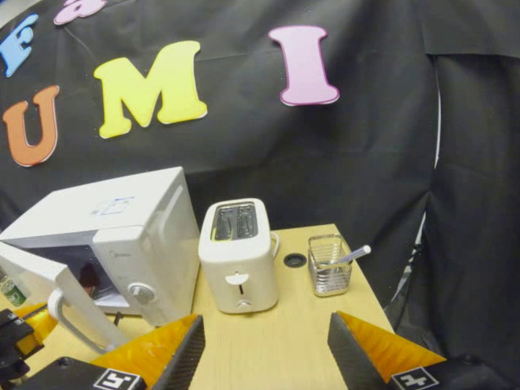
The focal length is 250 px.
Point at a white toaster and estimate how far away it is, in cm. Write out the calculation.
Position in the image: (238, 258)
Endpoints: (199, 256), (275, 256)
Span in the image = 275 - 199 = 76 px
Real span ≈ 12.2 cm
Distance = focal length · real span / span in the image = 250 · 12.2 / 76 = 40.1 cm
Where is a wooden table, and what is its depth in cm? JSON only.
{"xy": [269, 380], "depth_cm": 31.4}
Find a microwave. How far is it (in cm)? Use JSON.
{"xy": [119, 219], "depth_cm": 34.3}
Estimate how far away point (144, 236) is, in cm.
32.1
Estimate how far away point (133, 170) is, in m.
0.709
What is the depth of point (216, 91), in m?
0.615
